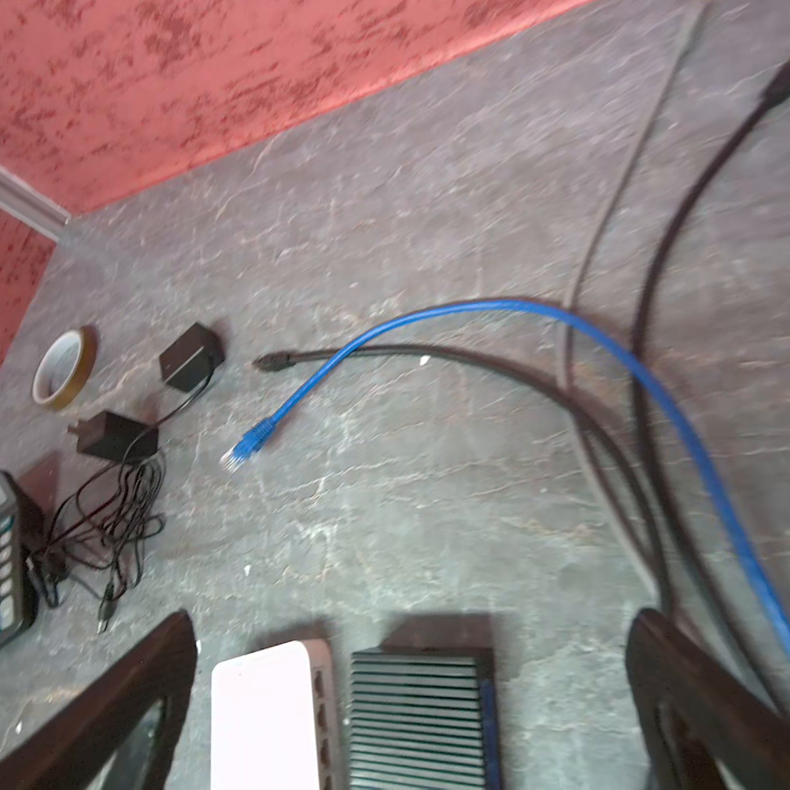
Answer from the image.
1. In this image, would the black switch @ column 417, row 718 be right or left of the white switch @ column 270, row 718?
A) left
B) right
B
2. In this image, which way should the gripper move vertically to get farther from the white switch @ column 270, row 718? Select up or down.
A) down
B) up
B
